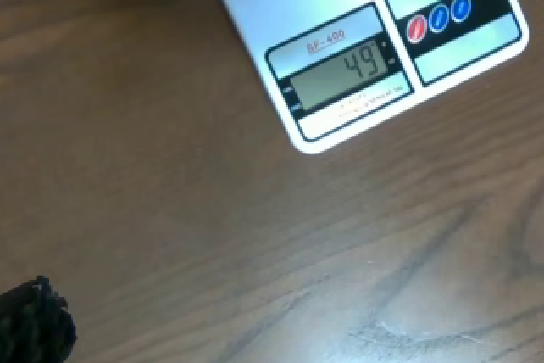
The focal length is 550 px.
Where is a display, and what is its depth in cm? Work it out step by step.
Position in the image: (349, 68)
Edge pixels: (298, 94), (381, 55)
Span in pixels = √((381 − 298)² + (94 − 55)²) = 92 px
True span ≈ 5.1 cm
Depth = focal length × true span ÷ span in pixels = 550 × 5.1 ÷ 92 = 30.5 cm
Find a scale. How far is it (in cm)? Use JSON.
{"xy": [377, 14], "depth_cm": 30.4}
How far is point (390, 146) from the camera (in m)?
0.32
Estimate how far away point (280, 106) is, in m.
0.30
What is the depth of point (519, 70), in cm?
33.4
